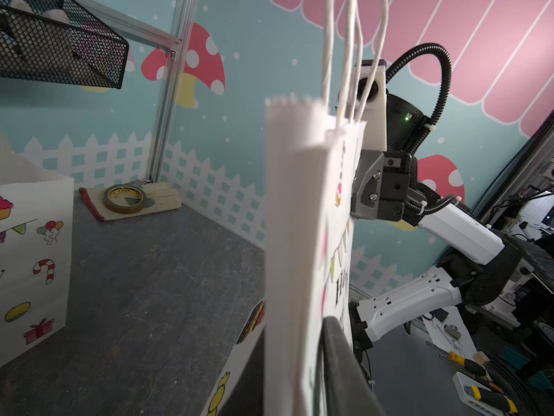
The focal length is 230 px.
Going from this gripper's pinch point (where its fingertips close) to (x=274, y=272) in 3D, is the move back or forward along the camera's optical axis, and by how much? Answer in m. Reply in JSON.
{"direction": "back", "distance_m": 0.032}

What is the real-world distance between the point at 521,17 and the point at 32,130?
1.077 m

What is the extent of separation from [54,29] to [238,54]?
444mm

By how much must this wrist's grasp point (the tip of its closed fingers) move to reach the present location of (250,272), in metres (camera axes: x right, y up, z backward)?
(-0.081, -0.123, -0.580)

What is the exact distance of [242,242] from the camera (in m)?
0.776

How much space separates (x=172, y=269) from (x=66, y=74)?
0.397 meters

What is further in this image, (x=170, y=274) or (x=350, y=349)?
(x=170, y=274)

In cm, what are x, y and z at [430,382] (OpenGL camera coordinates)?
(40.2, -42.8, -58.1)

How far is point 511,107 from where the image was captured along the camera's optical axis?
506 mm

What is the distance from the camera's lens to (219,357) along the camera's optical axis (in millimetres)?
467

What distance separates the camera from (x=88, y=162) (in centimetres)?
66.5

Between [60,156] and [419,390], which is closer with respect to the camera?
[419,390]

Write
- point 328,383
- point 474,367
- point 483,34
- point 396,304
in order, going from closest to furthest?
point 328,383 → point 396,304 → point 483,34 → point 474,367

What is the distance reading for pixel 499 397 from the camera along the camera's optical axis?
56.8cm

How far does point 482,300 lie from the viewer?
0.398 meters

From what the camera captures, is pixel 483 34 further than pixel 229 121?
No

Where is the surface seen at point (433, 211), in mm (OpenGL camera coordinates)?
(237, -5, -330)

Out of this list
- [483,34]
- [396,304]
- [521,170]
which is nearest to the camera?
[396,304]

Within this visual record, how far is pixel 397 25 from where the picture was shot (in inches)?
20.75

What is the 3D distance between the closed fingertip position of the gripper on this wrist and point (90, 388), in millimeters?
437

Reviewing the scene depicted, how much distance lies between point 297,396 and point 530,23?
80.3 centimetres

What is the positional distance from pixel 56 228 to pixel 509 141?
2.970 ft

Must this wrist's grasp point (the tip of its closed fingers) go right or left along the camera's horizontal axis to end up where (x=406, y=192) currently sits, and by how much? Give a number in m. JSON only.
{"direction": "right", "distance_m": 0.130}

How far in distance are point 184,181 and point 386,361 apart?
82.6cm

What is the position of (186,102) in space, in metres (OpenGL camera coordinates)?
(-0.289, 0.323, -0.777)

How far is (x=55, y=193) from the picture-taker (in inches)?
11.73

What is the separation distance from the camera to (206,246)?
0.696 metres
